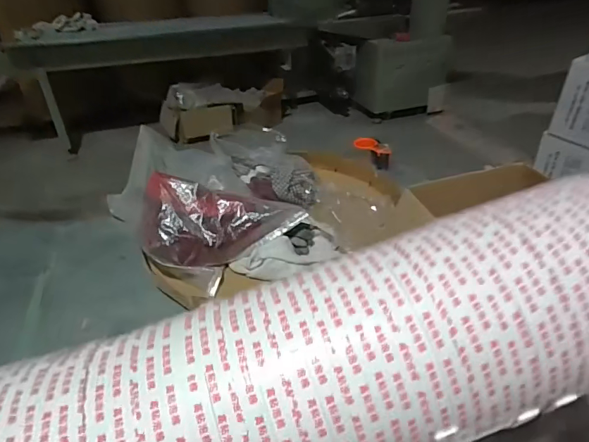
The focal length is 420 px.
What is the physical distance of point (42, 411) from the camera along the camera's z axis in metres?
0.29

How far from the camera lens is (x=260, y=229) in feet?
3.33

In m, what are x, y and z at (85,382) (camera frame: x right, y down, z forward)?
(-0.149, 0.115, 0.299)

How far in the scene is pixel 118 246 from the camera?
1064mm

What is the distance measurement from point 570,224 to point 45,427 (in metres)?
0.40

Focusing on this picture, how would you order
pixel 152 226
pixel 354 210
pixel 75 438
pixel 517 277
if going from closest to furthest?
pixel 75 438 → pixel 517 277 → pixel 152 226 → pixel 354 210

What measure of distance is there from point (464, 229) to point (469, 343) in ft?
0.31

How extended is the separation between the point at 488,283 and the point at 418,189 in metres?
0.69

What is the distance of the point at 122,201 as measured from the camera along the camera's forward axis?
4.000ft

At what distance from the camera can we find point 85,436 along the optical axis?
0.899ft

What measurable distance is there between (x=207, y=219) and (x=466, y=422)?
78.3 centimetres

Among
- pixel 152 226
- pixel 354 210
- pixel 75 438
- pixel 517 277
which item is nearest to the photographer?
pixel 75 438

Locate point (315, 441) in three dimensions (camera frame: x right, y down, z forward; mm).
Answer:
(14, 146, 278)

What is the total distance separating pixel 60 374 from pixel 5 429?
0.145 feet

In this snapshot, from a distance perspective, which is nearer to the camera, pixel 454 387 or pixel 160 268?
pixel 454 387

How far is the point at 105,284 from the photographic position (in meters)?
0.98

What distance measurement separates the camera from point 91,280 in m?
0.98

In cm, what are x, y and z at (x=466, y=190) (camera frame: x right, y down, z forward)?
(38.3, -6.8, 93.5)

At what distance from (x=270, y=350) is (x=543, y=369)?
0.19 m

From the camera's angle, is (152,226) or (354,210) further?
(354,210)

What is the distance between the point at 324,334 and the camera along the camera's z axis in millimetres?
297

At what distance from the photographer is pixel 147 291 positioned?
3.179ft
